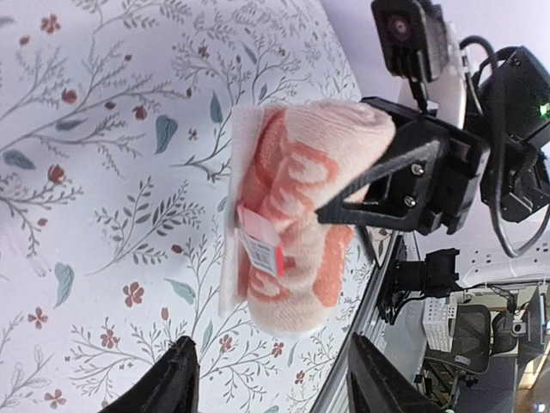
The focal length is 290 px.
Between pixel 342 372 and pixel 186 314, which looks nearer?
pixel 186 314

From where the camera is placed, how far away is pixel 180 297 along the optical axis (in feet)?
0.67

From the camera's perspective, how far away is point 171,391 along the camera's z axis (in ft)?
0.22

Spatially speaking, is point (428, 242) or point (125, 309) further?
point (428, 242)

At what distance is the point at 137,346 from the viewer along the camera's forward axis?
0.565 ft

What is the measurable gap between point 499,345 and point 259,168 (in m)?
1.81

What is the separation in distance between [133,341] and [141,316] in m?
0.02

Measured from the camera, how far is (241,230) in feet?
0.45

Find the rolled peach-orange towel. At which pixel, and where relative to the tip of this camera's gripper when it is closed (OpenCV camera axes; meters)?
(296, 232), offset (0.010, -0.038, 0.035)

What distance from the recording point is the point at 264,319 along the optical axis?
152mm

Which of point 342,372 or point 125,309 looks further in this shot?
point 342,372

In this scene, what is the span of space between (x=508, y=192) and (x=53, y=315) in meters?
0.34

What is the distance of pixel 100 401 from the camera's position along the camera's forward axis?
0.465 feet

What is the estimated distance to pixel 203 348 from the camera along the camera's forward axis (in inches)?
8.40

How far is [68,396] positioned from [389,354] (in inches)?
23.22

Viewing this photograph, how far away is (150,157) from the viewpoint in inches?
7.88

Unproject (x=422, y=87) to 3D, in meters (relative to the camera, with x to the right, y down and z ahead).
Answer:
(0.088, -0.067, 0.148)

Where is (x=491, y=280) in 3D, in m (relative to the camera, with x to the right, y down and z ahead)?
(0.364, 0.131, 0.383)
